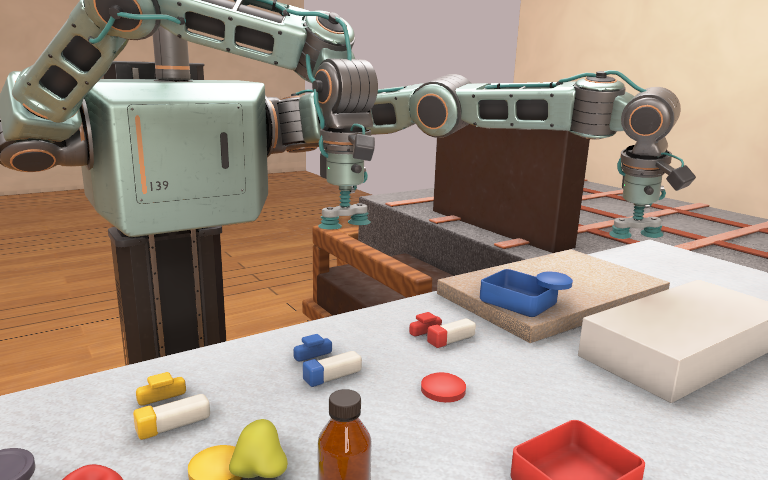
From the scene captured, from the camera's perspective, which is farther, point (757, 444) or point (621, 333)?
point (621, 333)

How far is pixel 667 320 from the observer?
2.583 feet

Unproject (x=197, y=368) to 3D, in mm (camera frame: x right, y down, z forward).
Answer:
(-244, 168, 746)

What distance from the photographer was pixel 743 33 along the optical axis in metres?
2.69

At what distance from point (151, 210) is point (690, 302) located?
90.8 centimetres

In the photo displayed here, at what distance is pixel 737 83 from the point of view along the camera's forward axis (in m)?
2.75

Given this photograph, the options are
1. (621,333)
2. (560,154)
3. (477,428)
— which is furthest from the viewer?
(560,154)

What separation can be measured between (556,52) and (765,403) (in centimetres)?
325.9

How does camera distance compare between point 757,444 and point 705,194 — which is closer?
point 757,444

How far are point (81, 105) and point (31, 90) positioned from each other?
0.13 m

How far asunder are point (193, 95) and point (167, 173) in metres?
0.15

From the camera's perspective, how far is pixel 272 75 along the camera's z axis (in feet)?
21.53

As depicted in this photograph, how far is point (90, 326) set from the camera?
2.84 meters

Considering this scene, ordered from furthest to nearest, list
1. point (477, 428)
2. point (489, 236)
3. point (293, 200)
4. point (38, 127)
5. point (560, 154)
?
point (293, 200) → point (489, 236) → point (560, 154) → point (38, 127) → point (477, 428)

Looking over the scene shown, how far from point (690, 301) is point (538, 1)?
327.3cm

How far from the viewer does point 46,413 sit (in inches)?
25.32

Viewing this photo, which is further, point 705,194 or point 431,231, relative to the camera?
point 705,194

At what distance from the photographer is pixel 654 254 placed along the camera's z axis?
1.27m

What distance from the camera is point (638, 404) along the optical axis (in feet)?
2.28

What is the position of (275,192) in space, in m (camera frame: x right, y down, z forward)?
(-1.121, -0.491, 5.885)

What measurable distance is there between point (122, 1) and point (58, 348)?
2379mm

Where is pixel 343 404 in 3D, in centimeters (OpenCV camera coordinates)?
(-3.4, 14.0, 48.4)

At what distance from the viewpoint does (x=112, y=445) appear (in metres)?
0.59
